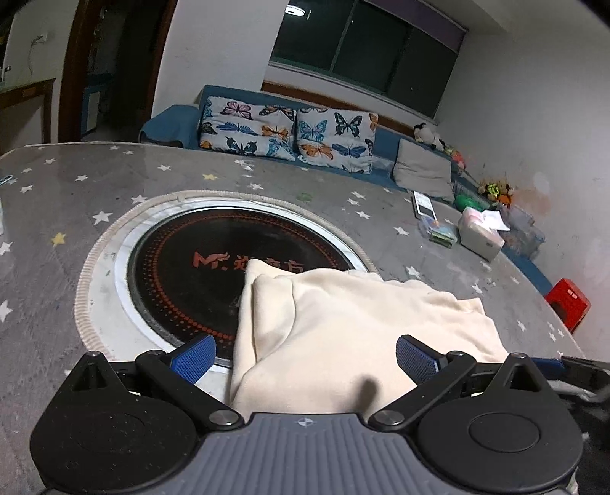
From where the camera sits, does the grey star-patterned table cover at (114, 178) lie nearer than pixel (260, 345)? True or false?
False

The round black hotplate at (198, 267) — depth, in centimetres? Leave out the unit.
25.4

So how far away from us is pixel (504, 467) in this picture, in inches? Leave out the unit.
1.4

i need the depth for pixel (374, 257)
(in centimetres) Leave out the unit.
35.6

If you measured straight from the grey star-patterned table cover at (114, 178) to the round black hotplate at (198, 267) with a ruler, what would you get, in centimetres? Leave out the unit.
23.5

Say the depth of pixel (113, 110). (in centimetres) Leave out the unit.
240.4

